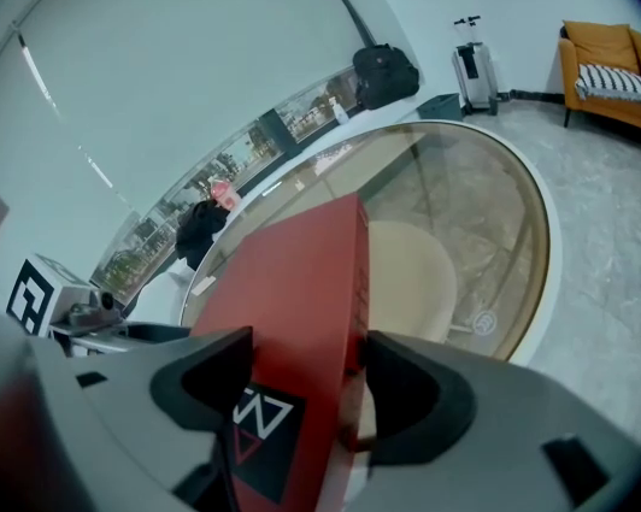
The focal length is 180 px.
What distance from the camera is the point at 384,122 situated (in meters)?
0.795

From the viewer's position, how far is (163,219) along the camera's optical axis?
88.1 centimetres

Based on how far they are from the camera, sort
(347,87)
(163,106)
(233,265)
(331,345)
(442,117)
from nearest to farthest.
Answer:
(331,345)
(233,265)
(163,106)
(442,117)
(347,87)

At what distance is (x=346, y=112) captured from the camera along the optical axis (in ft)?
3.110

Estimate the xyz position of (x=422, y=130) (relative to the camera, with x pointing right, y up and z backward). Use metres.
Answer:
(0.206, 0.242, -0.286)

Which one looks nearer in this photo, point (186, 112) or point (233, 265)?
point (233, 265)

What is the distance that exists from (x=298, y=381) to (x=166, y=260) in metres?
1.246

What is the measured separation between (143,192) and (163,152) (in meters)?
0.212

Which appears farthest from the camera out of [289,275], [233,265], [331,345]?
[233,265]

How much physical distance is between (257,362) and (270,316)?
29 millimetres

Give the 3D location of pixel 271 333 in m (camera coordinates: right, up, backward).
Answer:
(-0.029, -0.047, -0.104)

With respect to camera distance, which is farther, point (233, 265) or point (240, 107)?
point (240, 107)

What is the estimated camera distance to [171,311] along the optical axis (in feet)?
1.554

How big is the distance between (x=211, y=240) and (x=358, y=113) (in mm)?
1151

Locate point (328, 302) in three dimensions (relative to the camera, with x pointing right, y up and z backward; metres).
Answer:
(0.005, -0.027, -0.101)

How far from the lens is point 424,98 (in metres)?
0.796

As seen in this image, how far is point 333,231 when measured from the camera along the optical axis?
0.409 feet

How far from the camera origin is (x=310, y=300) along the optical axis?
106 millimetres

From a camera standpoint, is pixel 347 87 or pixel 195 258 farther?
pixel 347 87

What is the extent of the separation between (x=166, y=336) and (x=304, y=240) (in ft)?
0.585

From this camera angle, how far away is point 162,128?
532 mm

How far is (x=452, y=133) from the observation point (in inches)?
9.06

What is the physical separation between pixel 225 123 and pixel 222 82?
0.209m
